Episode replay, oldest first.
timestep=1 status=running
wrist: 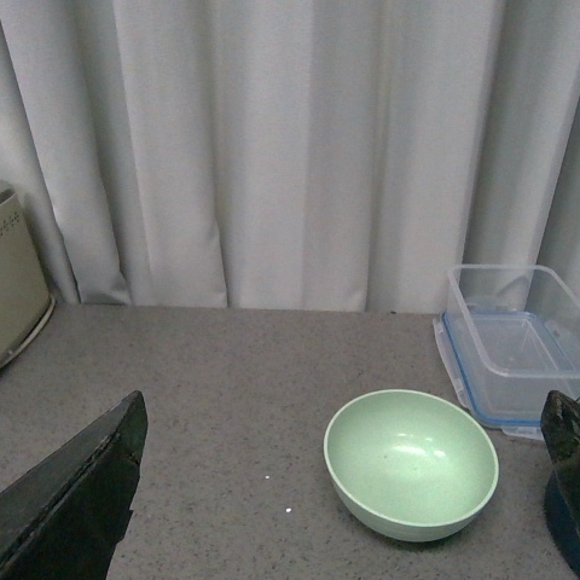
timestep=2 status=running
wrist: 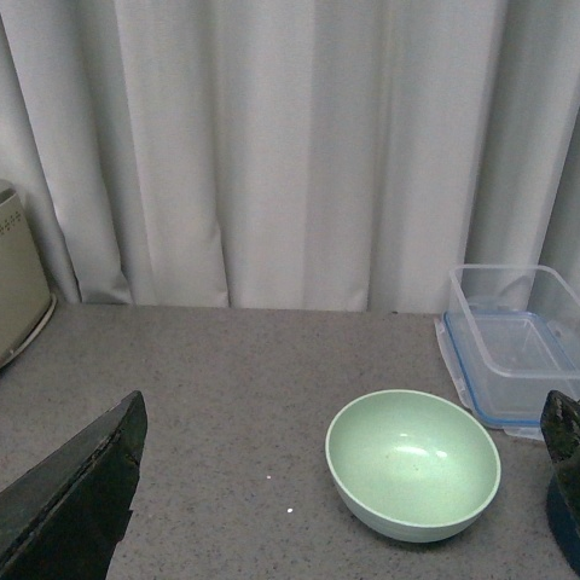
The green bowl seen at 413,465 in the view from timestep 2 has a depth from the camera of 426 mm.
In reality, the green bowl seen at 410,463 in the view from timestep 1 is 134 mm wide.
